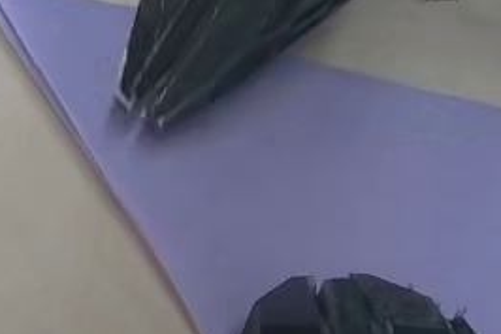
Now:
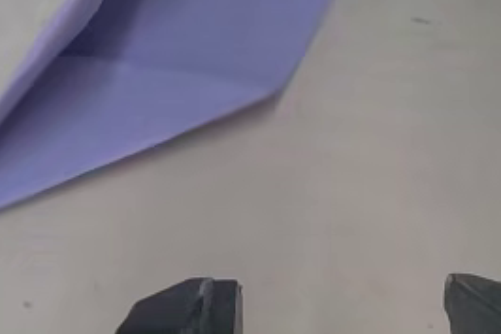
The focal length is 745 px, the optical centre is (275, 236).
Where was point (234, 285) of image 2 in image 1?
on the gripper
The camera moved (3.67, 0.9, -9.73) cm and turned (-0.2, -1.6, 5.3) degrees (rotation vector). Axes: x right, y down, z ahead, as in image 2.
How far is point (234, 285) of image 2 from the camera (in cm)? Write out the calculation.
Match in image 1: it moves with the camera, so can't triangulate
Depth ~ 8.4 cm
